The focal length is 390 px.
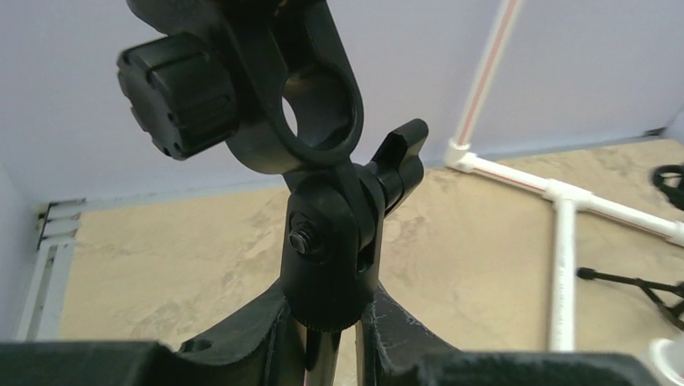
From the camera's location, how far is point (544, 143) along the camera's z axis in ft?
2.425

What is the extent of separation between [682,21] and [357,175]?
82.4cm

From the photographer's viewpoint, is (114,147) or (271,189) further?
(271,189)

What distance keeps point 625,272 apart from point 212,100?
2.085ft

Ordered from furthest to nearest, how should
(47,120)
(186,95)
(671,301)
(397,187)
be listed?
1. (671,301)
2. (47,120)
3. (397,187)
4. (186,95)

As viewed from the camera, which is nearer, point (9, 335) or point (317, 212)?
point (317, 212)

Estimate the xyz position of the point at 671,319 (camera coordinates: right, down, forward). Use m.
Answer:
(0.410, 0.157, 0.462)

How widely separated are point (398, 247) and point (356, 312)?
43.7 cm

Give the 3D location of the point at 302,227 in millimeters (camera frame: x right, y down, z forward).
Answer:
(-8, 7, 84)

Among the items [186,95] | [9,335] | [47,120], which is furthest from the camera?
[47,120]

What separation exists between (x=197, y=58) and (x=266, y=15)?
15mm

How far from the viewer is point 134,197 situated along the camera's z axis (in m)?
0.546

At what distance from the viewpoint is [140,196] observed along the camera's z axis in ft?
1.803

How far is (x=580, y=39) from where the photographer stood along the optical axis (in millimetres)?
591

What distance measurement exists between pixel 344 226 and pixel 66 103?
1.630 feet

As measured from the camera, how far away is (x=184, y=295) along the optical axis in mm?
442

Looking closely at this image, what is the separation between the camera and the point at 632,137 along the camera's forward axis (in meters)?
0.817

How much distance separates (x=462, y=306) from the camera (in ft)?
1.524

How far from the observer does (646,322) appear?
1.545ft

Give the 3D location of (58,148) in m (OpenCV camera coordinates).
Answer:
(-0.344, -0.054, 0.484)

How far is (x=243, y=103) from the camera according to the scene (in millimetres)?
73

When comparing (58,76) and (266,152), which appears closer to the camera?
(266,152)
